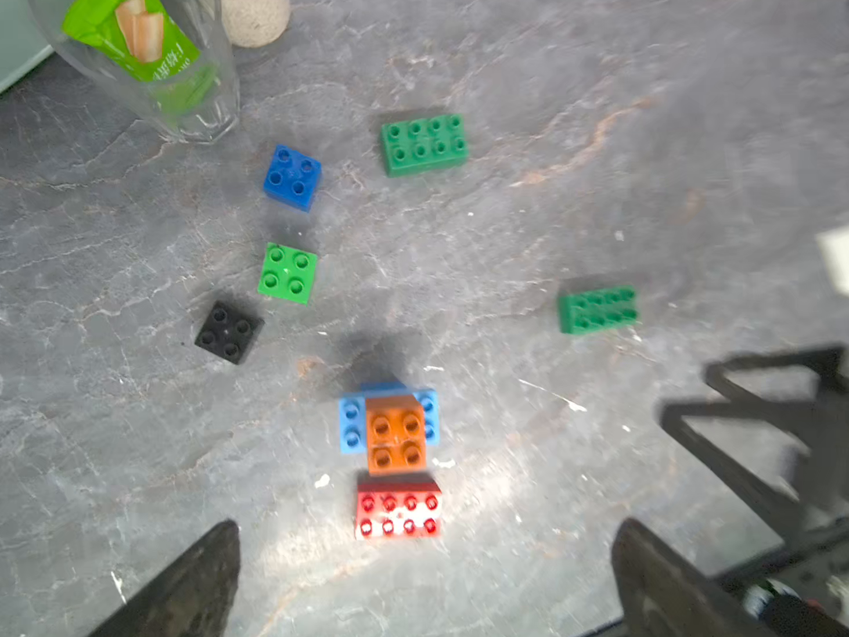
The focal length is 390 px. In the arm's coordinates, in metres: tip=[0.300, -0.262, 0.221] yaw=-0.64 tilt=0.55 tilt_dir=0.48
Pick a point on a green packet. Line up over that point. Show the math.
Green packet: pixel (129, 24)
Going straight down, the gripper lands at: (366, 424)
Error right in the picture ≈ -0.124 m
Error up in the picture ≈ 0.203 m
Picture right, in the arm's axes = (cos(yaw), sin(yaw)) = (cos(-0.64), sin(-0.64)) = (0.802, -0.597)
Picture up, in the arm's axes = (-sin(yaw), cos(yaw)) = (0.597, 0.802)
Move = error right × picture right + error up × picture up = -0.124 × (0.802, -0.597) + 0.203 × (0.597, 0.802) = (0.022, 0.237) m
Goal = tip + move = (0.300, -0.262) + (0.022, 0.237) = (0.322, -0.025) m
Distance to move = √(0.022² + 0.237²) = 0.238 m
Lined up already (within 0.02 m)? 0.238 ≥ 0.02, so no
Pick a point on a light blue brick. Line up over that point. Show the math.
Light blue brick: pixel (352, 427)
Going straight down, the gripper lands at: (366, 424)
Error right in the picture ≈ -0.004 m
Error up in the picture ≈ -0.011 m
Picture right, in the arm's axes = (cos(yaw), sin(yaw)) = (cos(-0.64), sin(-0.64)) = (0.802, -0.597)
Picture up, in the arm's axes = (-sin(yaw), cos(yaw)) = (0.597, 0.802)
Move = error right × picture right + error up × picture up = -0.004 × (0.802, -0.597) + (-0.011) × (0.597, 0.802) = (-0.010, -0.006) m
Goal = tip + move = (0.300, -0.262) + (-0.010, -0.006) = (0.290, -0.268) m
Distance to move = √((-0.010)² + (-0.006)²) = 0.012 m
Lined up already (within 0.02 m)? 0.012 < 0.02, so yes
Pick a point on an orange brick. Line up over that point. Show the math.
Orange brick: pixel (396, 436)
Going straight down, the gripper lands at: (366, 424)
Error right in the picture ≈ 0.016 m
Error up in the picture ≈ -0.008 m
Picture right, in the arm's axes = (cos(yaw), sin(yaw)) = (cos(-0.64), sin(-0.64)) = (0.802, -0.597)
Picture up, in the arm's axes = (-sin(yaw), cos(yaw)) = (0.597, 0.802)
Move = error right × picture right + error up × picture up = 0.016 × (0.802, -0.597) + (-0.008) × (0.597, 0.802) = (0.008, -0.016) m
Goal = tip + move = (0.300, -0.262) + (0.008, -0.016) = (0.308, -0.278) m
Distance to move = √(0.008² + (-0.016)²) = 0.018 m
Lined up already (within 0.02 m)? 0.018 < 0.02, so yes
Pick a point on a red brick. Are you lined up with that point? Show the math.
Red brick: pixel (399, 514)
Going straight down, the gripper lands at: (366, 424)
Error right in the picture ≈ 0.033 m
Error up in the picture ≈ -0.083 m
Picture right, in the arm's axes = (cos(yaw), sin(yaw)) = (cos(-0.64), sin(-0.64)) = (0.802, -0.597)
Picture up, in the arm's axes = (-sin(yaw), cos(yaw)) = (0.597, 0.802)
Move = error right × picture right + error up × picture up = 0.033 × (0.802, -0.597) + (-0.083) × (0.597, 0.802) = (-0.023, -0.086) m
Goal = tip + move = (0.300, -0.262) + (-0.023, -0.086) = (0.277, -0.348) m
Distance to move = √((-0.023)² + (-0.086)²) = 0.089 m
Lined up (within 0.02 m)? 0.089 ≥ 0.02, so no
